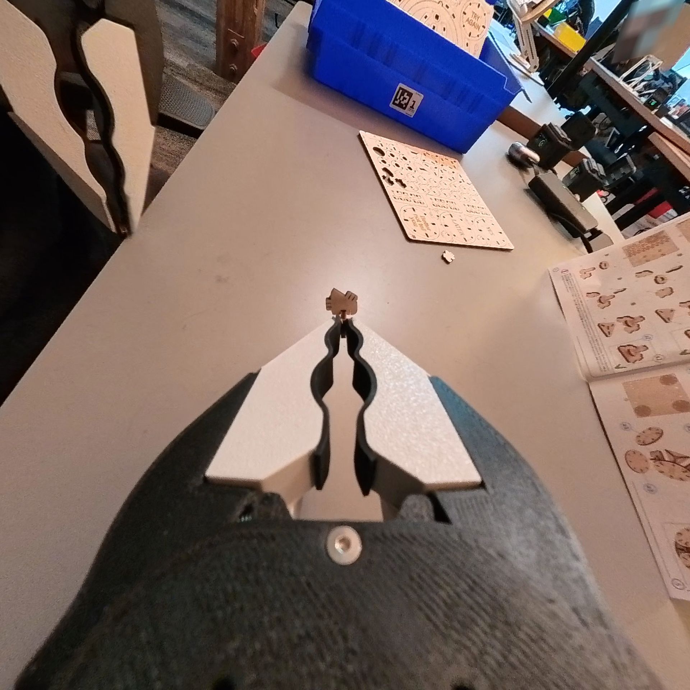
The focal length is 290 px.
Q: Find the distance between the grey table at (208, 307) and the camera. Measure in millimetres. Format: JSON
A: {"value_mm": 191}
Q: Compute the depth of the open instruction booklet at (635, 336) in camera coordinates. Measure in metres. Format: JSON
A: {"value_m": 0.303}
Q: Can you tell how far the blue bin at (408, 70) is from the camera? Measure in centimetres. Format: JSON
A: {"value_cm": 38.6}
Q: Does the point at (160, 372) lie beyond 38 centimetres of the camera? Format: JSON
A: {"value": false}
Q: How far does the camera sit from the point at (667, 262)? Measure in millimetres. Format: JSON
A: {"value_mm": 315}
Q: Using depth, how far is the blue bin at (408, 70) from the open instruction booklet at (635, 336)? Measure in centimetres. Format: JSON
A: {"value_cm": 42.8}
